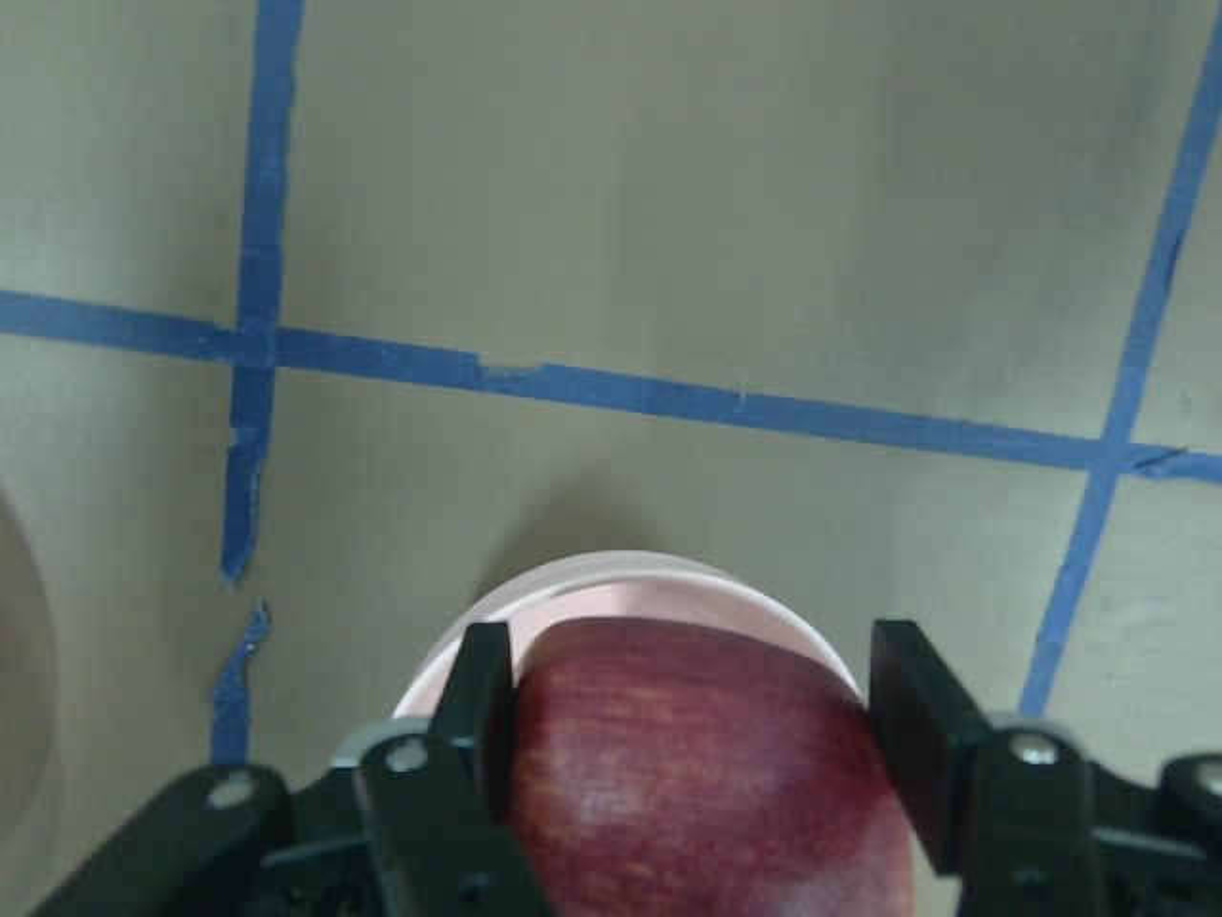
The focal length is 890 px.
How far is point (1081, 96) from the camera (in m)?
0.238
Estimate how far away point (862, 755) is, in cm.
10.8
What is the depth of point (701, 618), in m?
0.218
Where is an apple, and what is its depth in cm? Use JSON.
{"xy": [697, 774], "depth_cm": 12.3}
